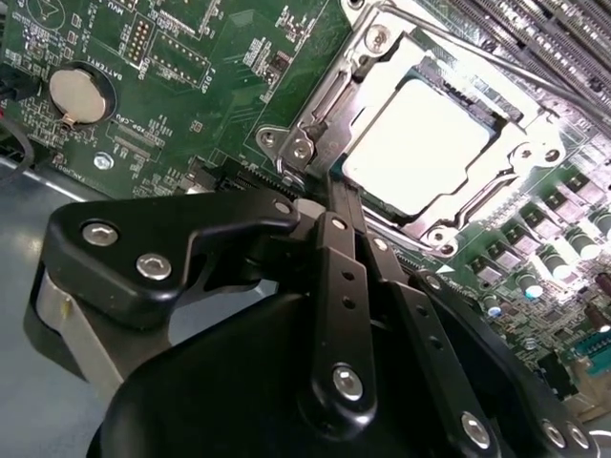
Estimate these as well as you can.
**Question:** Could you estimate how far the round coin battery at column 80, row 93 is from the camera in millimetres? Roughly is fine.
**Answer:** Maybe 135 millimetres.

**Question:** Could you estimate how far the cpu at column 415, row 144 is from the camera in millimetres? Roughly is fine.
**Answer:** Maybe 136 millimetres.

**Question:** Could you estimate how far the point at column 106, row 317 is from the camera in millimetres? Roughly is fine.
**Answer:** Maybe 70 millimetres.

